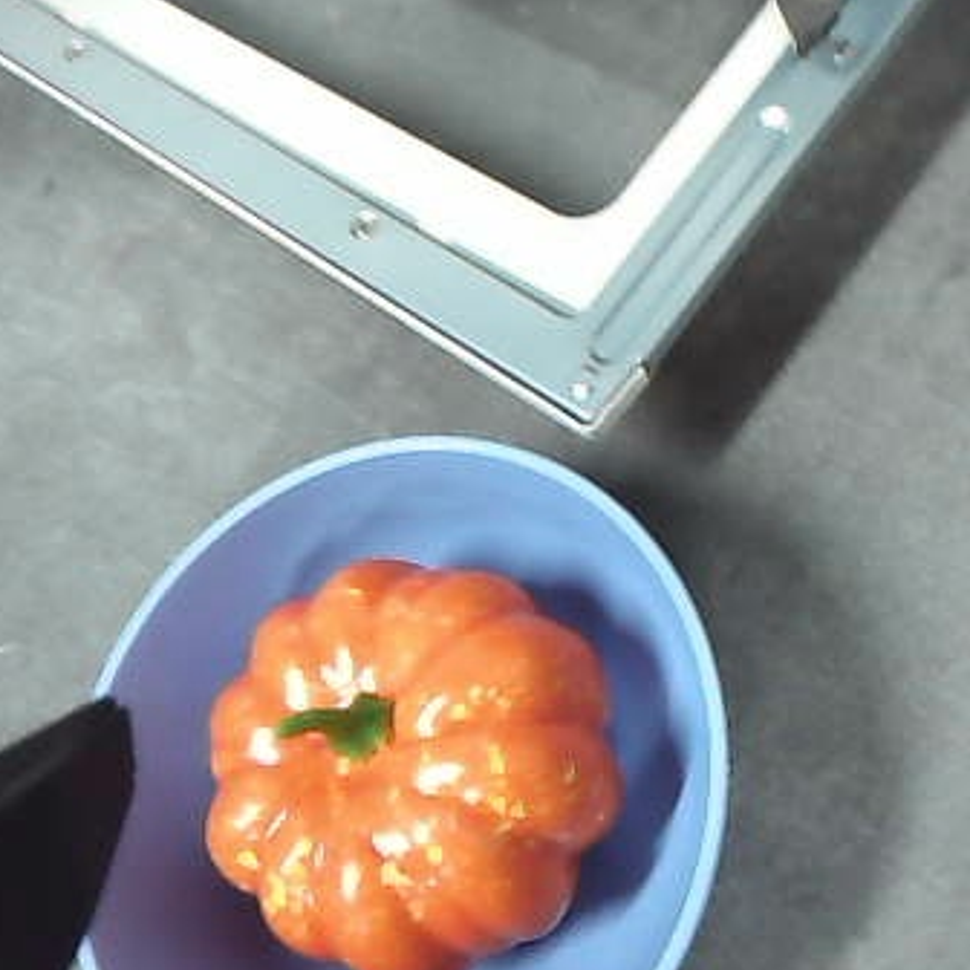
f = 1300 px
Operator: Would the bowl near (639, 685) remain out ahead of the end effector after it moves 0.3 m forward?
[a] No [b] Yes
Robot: a
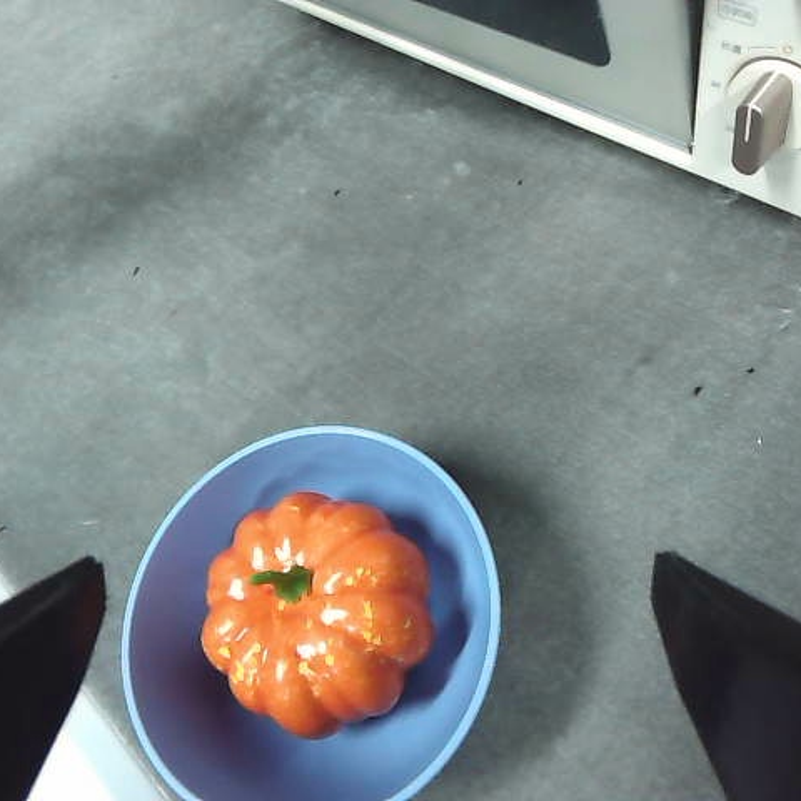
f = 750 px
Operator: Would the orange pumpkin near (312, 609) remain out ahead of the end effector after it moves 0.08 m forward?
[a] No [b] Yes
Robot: b
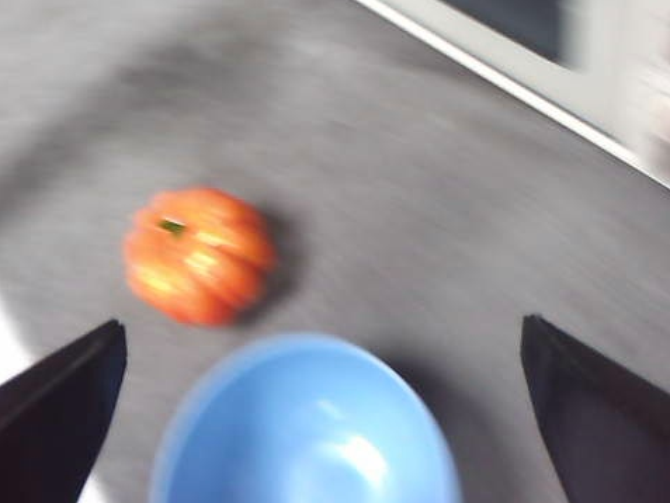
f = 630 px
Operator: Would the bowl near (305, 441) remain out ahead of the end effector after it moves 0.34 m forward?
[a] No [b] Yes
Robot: a
